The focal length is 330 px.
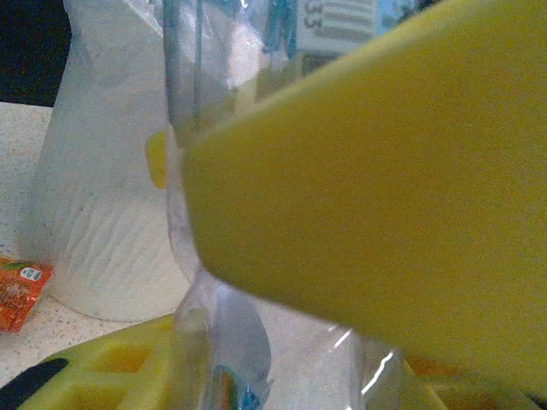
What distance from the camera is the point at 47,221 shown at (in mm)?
308

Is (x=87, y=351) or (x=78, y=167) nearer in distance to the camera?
(x=87, y=351)

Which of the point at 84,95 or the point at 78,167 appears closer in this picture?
the point at 84,95

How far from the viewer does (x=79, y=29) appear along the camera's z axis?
0.222 metres

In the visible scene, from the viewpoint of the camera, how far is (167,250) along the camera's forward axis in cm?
29.5

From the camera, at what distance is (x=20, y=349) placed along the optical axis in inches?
11.75

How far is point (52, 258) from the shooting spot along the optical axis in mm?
318

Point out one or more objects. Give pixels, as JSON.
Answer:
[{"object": "clear plastic bottle", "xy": [224, 329]}]

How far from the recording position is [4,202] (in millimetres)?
386

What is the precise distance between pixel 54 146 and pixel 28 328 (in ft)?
0.579

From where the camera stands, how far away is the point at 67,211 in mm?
290

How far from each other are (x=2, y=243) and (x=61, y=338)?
12.5 cm

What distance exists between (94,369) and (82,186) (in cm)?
24.9

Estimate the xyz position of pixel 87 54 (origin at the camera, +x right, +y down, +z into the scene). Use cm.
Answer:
(-12.8, -10.4, 22.7)

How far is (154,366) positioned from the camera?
61 millimetres

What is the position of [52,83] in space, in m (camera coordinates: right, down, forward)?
(-0.351, -0.193, 0.524)

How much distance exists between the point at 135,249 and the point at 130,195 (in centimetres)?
5.8

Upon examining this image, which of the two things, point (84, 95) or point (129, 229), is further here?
point (129, 229)
